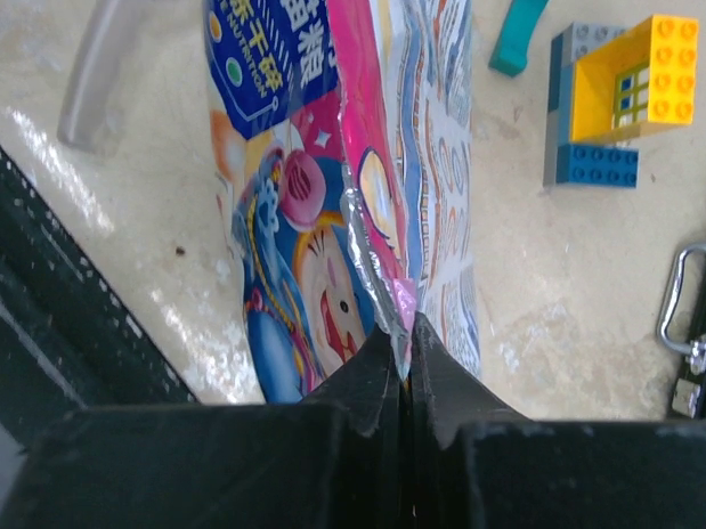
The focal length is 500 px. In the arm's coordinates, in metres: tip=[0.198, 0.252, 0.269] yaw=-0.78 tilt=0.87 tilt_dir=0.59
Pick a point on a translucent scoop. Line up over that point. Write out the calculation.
Translucent scoop: pixel (134, 22)
Spot straight below the gripper: (336, 304)
Gap right in the image: about -0.147 m
Gap up in the image: about 0.207 m
Image right, in the arm's axes = (cos(yaw), sin(yaw)) = (cos(-0.78), sin(-0.78)) = (0.711, -0.703)
Image up, in the arm's axes = (-sin(yaw), cos(yaw)) = (0.703, 0.711)
Move = gap right * image right + gap up * image up = -0.147 * (0.711, -0.703) + 0.207 * (0.703, 0.711) = (0.041, 0.251) m
Goal = tip + move = (0.198, 0.252) + (0.041, 0.251) = (0.239, 0.503) m
Length of the move = sqrt(0.041^2 + 0.251^2) = 0.254 m
Lined up already (within 0.02 m)? 0.254 >= 0.02, so no
